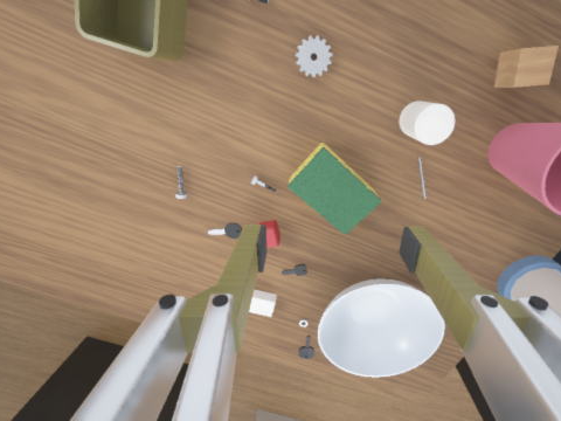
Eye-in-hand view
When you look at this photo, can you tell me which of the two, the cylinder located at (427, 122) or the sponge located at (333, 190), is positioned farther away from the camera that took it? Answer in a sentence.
I'd go with the sponge.
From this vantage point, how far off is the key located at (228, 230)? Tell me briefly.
Approximately 0.409 m.
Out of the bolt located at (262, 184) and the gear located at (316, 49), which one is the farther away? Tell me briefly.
Probably the bolt.
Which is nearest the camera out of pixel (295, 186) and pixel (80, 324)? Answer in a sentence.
That would be pixel (295, 186).
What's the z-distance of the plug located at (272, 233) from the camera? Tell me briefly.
About 0.370 m from the camera.
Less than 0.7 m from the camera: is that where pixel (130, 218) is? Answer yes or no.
yes
